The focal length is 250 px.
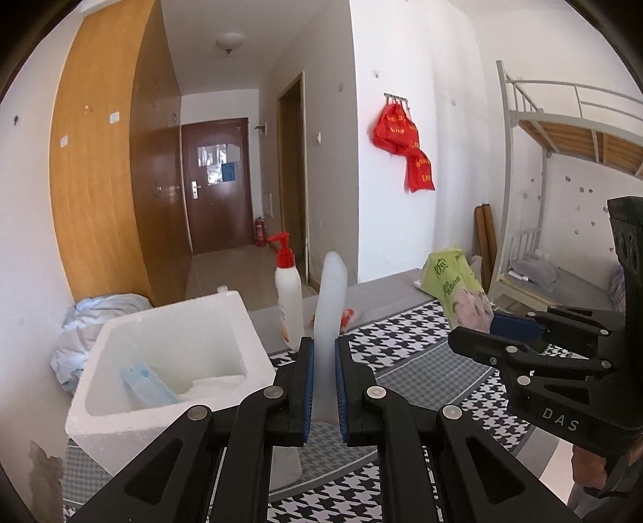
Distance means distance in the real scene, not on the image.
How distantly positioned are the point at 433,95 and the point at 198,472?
2.068 metres

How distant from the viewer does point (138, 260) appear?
104.5cm

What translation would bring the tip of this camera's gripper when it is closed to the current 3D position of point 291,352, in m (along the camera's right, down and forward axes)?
(-0.054, 0.088, 0.275)

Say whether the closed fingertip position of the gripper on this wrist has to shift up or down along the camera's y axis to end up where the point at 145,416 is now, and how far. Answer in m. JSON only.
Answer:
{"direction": "down", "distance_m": 0.050}

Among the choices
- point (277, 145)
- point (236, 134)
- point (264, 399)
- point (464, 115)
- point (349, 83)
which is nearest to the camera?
point (264, 399)

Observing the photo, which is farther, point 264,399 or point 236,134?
point 236,134

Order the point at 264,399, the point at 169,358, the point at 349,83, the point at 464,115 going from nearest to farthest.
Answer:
the point at 264,399 < the point at 169,358 < the point at 349,83 < the point at 464,115

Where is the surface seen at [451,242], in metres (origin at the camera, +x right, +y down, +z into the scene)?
(1.096, -0.319, 1.897)

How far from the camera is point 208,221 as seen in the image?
3.318 metres

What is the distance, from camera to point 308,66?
1.494 metres

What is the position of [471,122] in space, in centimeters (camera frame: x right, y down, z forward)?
(130.0, -138.0, 155.5)

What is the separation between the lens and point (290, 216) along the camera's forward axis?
108.57 inches

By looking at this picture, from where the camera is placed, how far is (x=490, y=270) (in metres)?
2.033

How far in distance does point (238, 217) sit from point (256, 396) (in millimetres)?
3784

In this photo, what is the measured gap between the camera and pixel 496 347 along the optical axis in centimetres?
11.1

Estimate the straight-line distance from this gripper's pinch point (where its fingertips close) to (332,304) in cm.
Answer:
2.2

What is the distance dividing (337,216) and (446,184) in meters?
0.911

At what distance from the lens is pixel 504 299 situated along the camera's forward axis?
1326 millimetres

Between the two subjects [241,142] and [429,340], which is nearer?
[429,340]

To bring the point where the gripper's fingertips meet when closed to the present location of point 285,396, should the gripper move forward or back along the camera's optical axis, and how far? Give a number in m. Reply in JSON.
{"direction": "back", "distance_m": 0.054}

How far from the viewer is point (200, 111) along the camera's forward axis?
2637mm

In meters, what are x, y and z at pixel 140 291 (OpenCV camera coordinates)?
(-1.016, 0.062, 1.100)

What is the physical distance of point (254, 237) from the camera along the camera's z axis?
3723 millimetres

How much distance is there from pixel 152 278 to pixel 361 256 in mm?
1279

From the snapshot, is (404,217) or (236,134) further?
(236,134)

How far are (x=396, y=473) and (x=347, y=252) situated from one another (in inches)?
63.55

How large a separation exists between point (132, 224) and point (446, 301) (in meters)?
1.376
